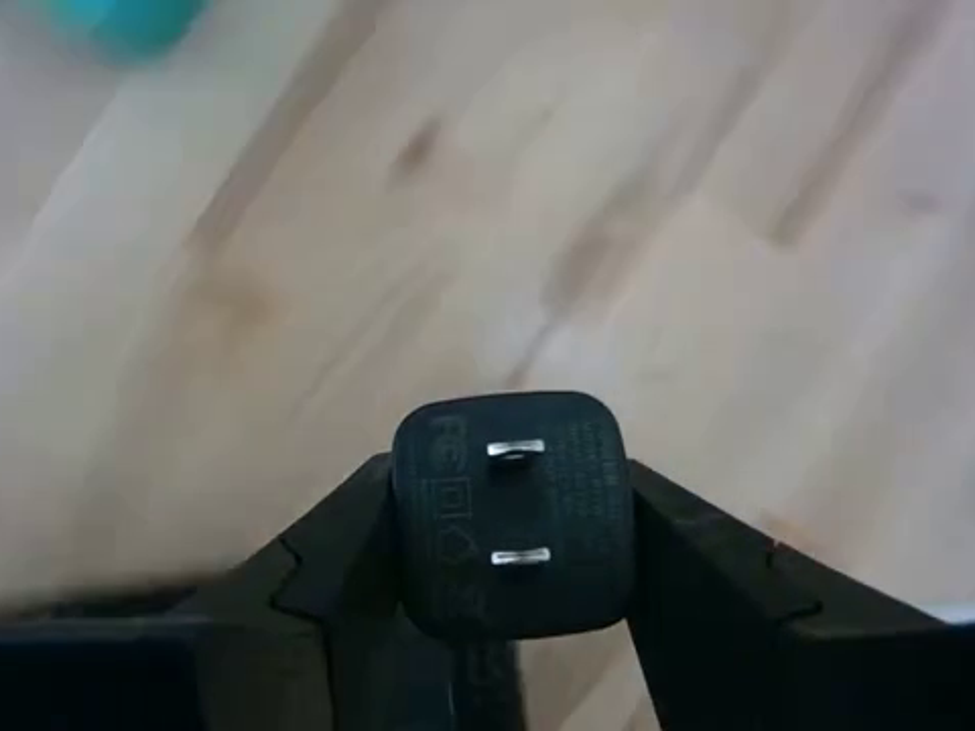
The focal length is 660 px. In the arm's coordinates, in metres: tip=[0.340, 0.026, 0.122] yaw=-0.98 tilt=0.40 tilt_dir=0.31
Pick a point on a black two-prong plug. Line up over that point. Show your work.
Black two-prong plug: at (514, 506)
Where the gripper would land: (506, 486)
Gap right in the image ~ -0.004 m
Gap up in the image ~ 0.001 m
Image right, in the arm's axes = (cos(yaw), sin(yaw)) = (cos(-0.98), sin(-0.98)) = (0.557, -0.830)
Image up, in the arm's axes = (-sin(yaw), cos(yaw)) = (0.830, 0.557)
Move = gap right * image right + gap up * image up = -0.004 * (0.557, -0.830) + 0.001 * (0.830, 0.557) = (-0.001, 0.004) m
Goal = tip + move = (0.340, 0.026) + (-0.001, 0.004) = (0.339, 0.030) m
Length of the move = sqrt((-0.001)**2 + 0.004**2) = 0.004 m
Already lined up (within 0.02 m)? 0.004 < 0.02, so yes
